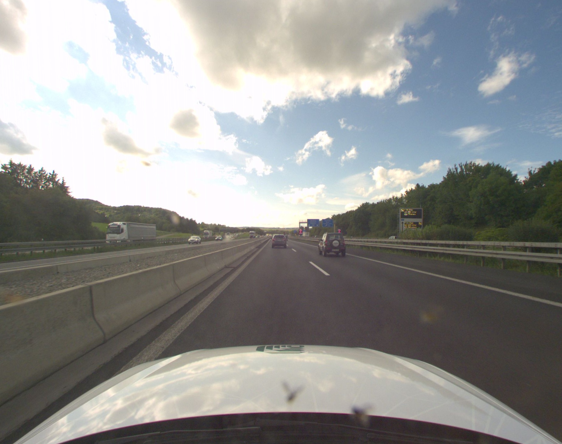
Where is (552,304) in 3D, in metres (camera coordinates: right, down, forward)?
(5.49, 1.67, 6.01)

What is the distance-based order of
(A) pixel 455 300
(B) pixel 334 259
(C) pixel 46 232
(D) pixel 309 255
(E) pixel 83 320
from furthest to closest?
(C) pixel 46 232 > (D) pixel 309 255 > (B) pixel 334 259 > (A) pixel 455 300 > (E) pixel 83 320

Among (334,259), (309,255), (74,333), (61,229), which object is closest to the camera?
(74,333)

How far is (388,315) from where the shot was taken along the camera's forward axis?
18.0ft

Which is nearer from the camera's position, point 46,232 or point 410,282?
point 410,282

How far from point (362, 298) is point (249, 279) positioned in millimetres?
4710

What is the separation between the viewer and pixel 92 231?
59771 millimetres

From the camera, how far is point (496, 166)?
5027cm

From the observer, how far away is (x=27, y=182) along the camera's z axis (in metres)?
75.2

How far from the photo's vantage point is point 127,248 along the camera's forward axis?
38392 mm

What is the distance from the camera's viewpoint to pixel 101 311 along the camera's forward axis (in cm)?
451

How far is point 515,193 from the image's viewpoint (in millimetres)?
39352

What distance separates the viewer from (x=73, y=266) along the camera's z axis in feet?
24.8

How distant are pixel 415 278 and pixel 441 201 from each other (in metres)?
55.1

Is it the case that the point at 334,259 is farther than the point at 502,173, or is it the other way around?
the point at 502,173

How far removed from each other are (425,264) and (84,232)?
62.9 metres

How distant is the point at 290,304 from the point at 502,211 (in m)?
46.4

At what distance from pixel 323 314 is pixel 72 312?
408 cm

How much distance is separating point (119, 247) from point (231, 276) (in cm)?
3178

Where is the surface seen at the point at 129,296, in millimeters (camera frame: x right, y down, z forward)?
(-2846, 1378, 5431)

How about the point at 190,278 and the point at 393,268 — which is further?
the point at 393,268

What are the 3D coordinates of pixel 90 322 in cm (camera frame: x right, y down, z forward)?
(-282, 147, 426)

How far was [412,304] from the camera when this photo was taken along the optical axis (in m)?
6.34
